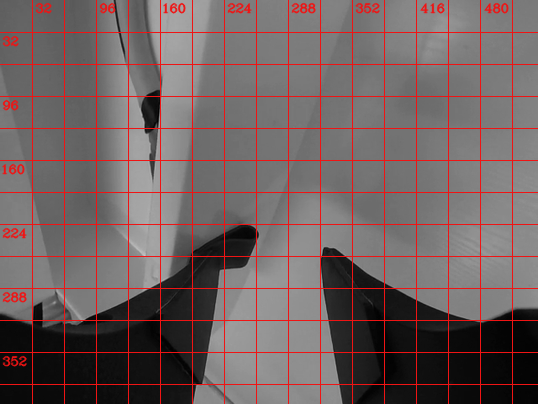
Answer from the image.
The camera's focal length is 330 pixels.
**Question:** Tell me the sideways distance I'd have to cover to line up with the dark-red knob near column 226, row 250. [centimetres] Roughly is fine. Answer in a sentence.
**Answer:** The sideways correction needed to align the end effector with the dark-red knob near column 226, row 250 is 2 centimeters left.

